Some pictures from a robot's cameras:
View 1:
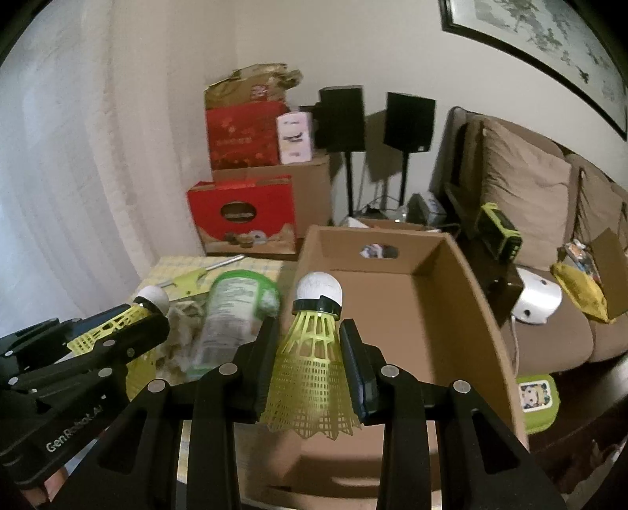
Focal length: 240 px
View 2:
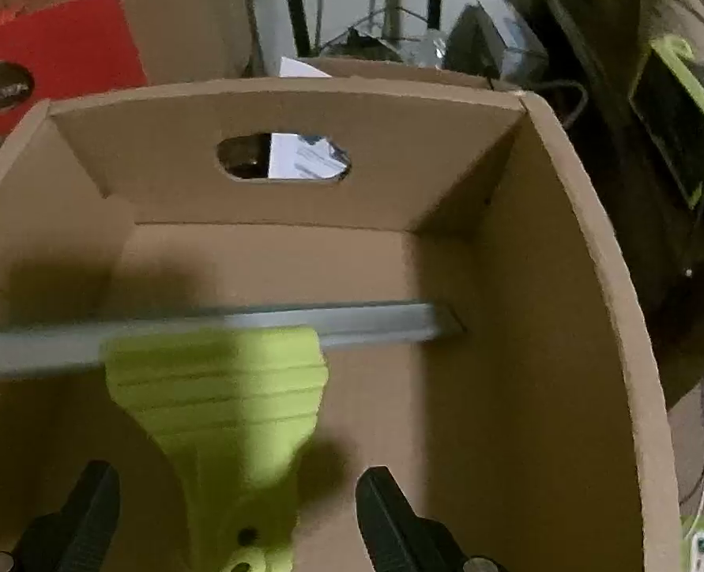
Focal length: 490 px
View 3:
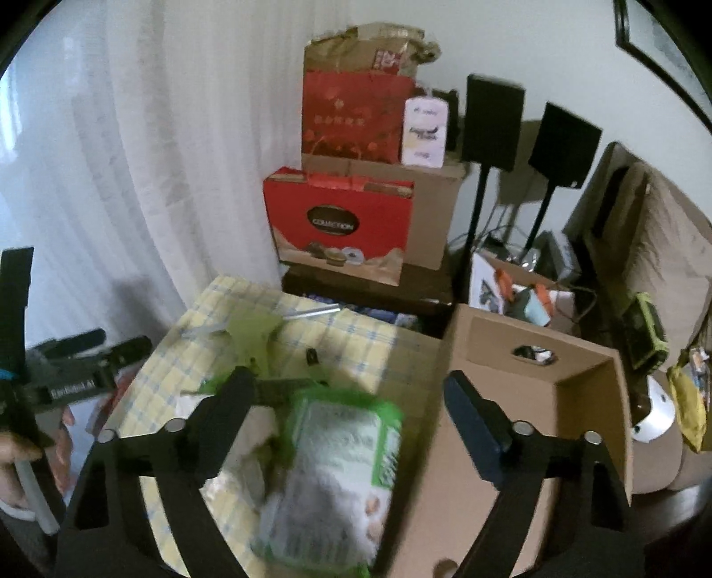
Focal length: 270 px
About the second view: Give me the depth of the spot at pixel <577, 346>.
0.147 meters from the camera.
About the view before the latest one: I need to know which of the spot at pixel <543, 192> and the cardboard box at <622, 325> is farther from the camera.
Probably the spot at pixel <543, 192>.
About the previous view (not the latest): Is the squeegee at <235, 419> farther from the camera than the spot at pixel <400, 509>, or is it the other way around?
Probably the squeegee at <235, 419>.
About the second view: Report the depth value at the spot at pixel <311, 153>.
About 0.522 meters from the camera.
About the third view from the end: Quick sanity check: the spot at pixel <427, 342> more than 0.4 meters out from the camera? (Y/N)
N
